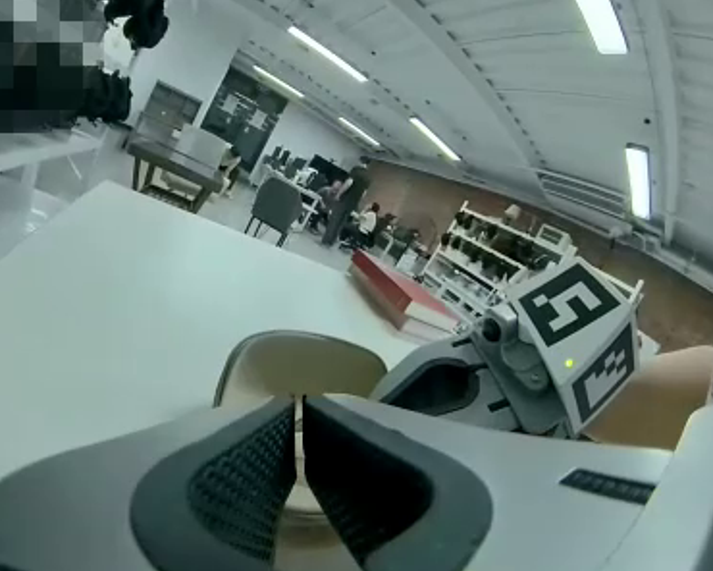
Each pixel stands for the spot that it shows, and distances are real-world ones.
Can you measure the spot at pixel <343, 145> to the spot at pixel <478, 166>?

2.29 m

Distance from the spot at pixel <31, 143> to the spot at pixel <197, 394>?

1.12 m

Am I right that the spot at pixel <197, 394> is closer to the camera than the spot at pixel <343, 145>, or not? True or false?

true

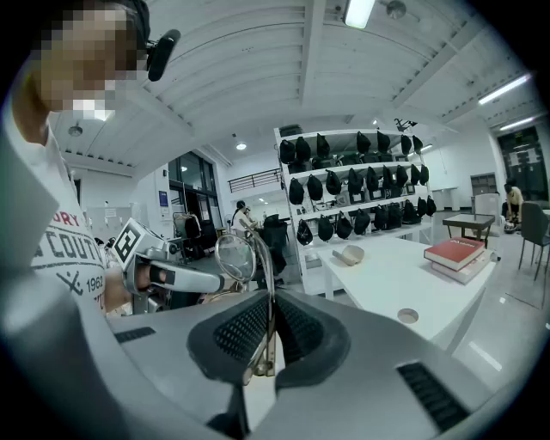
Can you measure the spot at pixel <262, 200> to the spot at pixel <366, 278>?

5.31 m

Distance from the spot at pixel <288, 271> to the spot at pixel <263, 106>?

2.82 m

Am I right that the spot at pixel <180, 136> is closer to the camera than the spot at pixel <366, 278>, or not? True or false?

false

